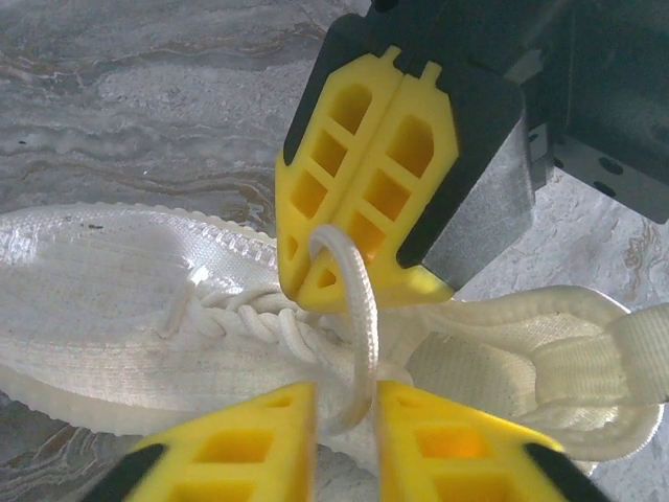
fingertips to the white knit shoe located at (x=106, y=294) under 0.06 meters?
no

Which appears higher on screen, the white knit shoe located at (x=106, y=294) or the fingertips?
the white knit shoe located at (x=106, y=294)

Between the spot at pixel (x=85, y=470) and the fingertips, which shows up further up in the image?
the fingertips

